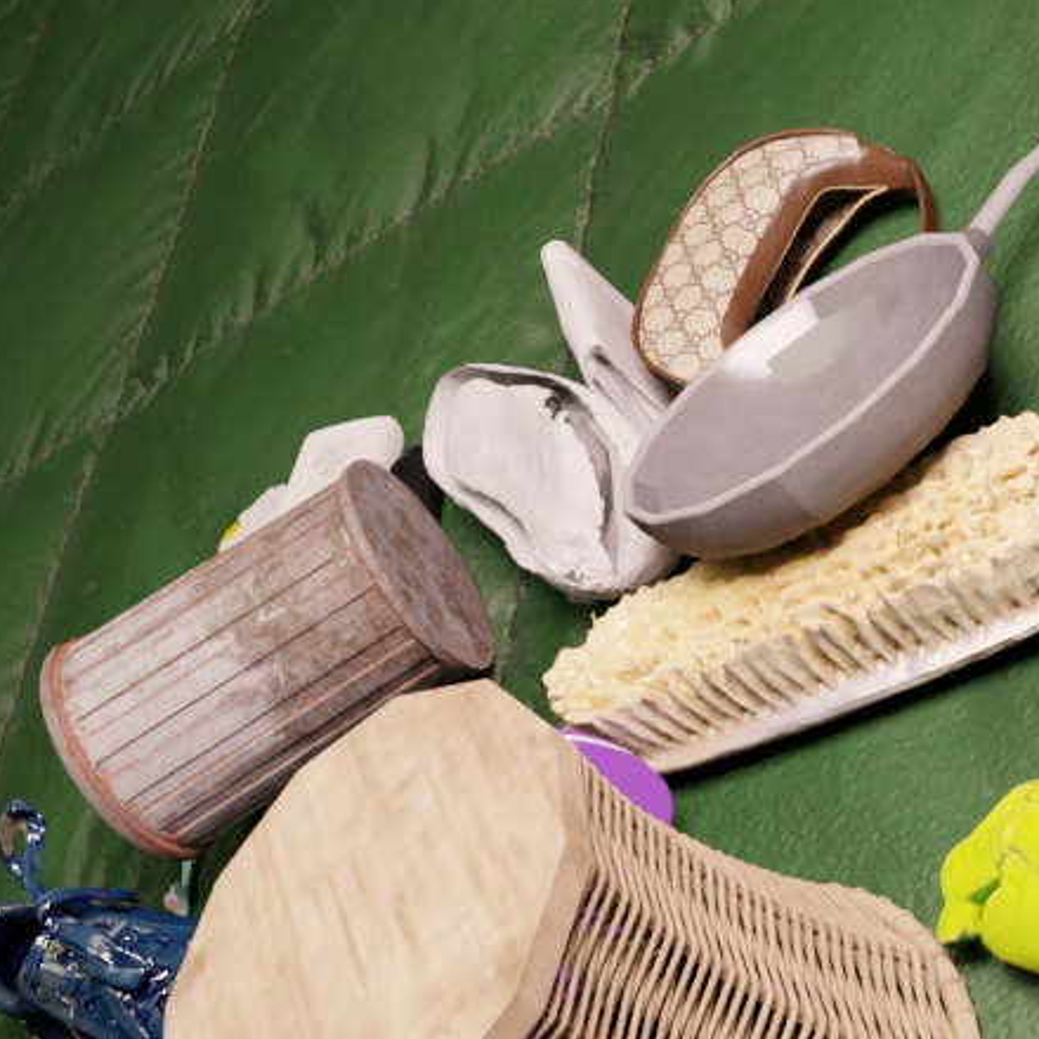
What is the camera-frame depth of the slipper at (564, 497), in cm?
106.3
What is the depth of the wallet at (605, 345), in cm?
109.6
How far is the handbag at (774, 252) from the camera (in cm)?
103.2
